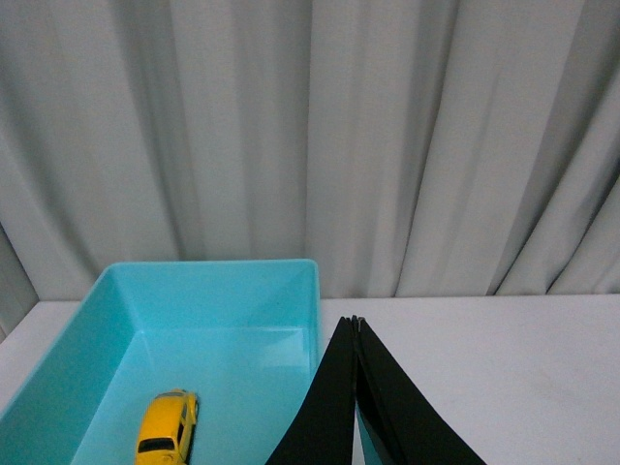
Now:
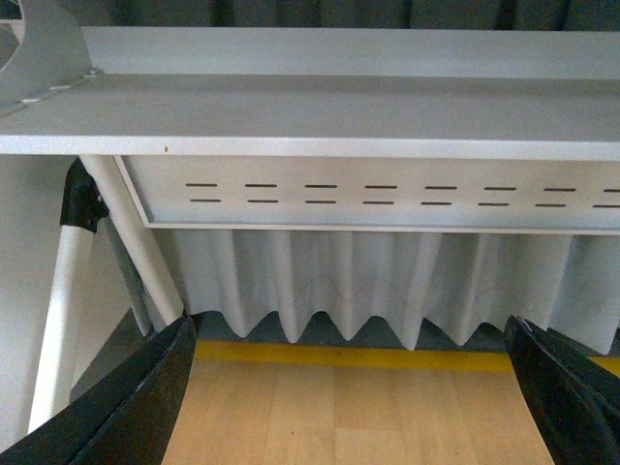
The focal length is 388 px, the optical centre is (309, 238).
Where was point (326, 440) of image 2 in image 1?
out of view
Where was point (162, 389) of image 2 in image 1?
on the gripper
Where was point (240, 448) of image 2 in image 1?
out of view
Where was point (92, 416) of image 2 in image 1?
on the gripper
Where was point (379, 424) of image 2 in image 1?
out of view
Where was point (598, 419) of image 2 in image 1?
on the gripper
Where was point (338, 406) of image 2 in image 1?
out of view
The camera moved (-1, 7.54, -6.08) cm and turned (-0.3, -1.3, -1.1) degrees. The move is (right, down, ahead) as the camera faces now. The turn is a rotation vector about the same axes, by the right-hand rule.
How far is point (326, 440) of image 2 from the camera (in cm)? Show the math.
Match in image 1: out of view, so can't triangulate
Estimated depth ≈ 65.6 cm
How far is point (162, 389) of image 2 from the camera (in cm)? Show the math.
Match in image 1: it moves with the camera, so can't triangulate
Estimated depth ≈ 8.1 cm
